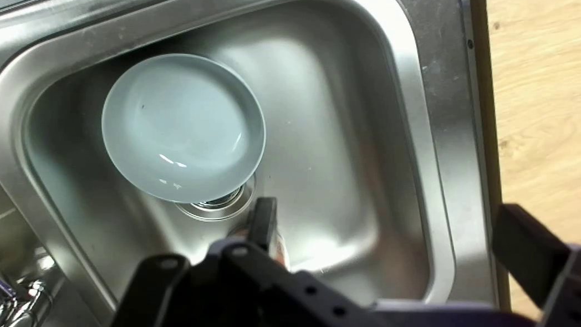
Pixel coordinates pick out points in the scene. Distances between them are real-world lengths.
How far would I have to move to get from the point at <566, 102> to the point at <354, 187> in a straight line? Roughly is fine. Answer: 29 centimetres
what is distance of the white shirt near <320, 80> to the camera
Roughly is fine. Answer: White shirt not found
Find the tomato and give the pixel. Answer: No tomato in this image
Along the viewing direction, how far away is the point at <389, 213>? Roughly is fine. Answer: 58 centimetres
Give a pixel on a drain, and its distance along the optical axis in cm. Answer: <237, 204>, 57 centimetres
